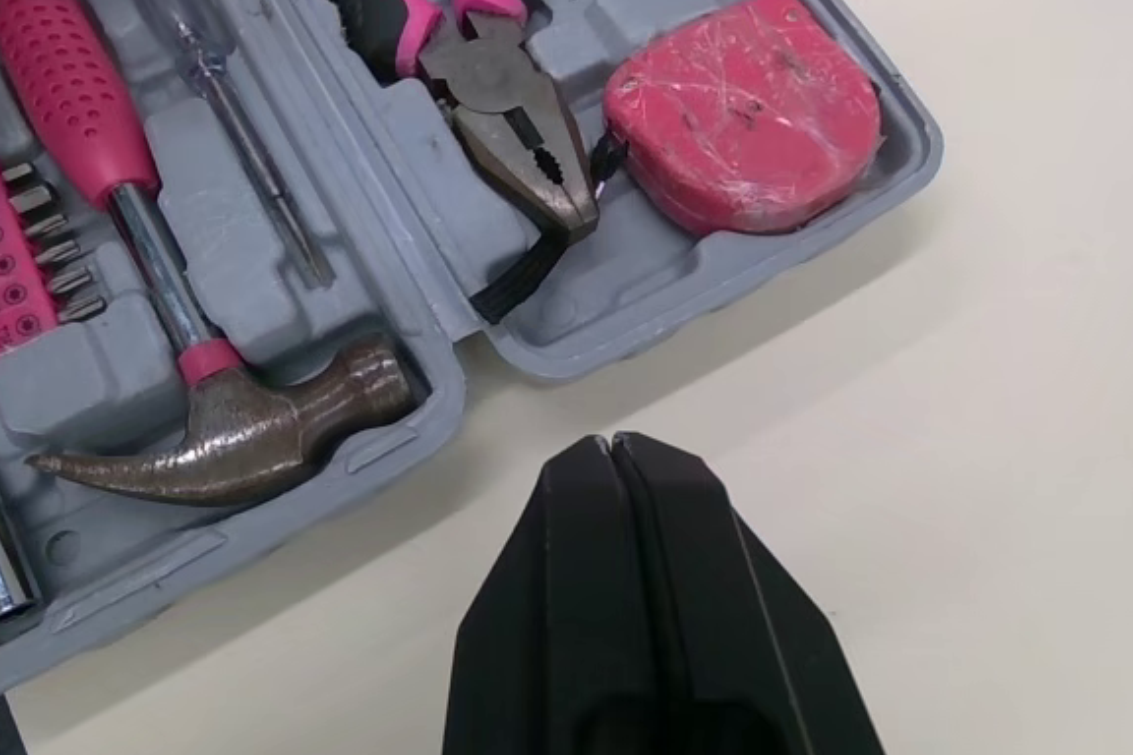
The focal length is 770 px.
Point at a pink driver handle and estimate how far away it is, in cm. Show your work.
Pixel: (73, 97)
Endpoints: (6, 70), (90, 27)
Apparent size = sqrt((90 - 6)**2 + (70 - 27)**2) = 94 px
Real size ~ 2.1 cm
Depth = focal length * real size / apparent size = 770 * 2.1 / 94 = 17.2 cm
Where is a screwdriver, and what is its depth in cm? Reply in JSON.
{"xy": [174, 0], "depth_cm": 18.4}
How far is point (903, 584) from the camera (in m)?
0.172
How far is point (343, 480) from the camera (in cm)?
15.0
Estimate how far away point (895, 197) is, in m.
0.173
